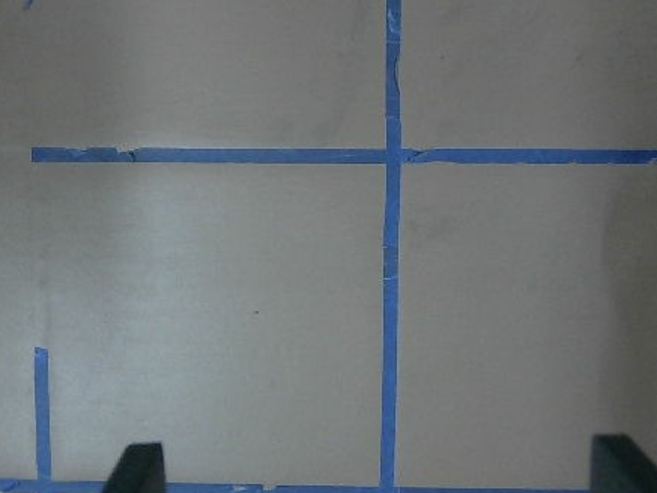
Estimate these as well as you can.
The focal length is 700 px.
- the spot at x=149, y=393 distance to camera (centimeters): 50.1
- distance from camera to the spot at x=127, y=139 (centimeters): 47.5
- estimated depth of the spot at x=256, y=215 (centimeters): 48.2
- the spot at x=235, y=203 distance from viewpoint (centimeters): 48.0
- the spot at x=104, y=211 depth (centimeters): 48.3
- distance from camera to the spot at x=230, y=175 (centimeters): 47.7
- viewer distance to the spot at x=17, y=72 (centimeters): 46.9
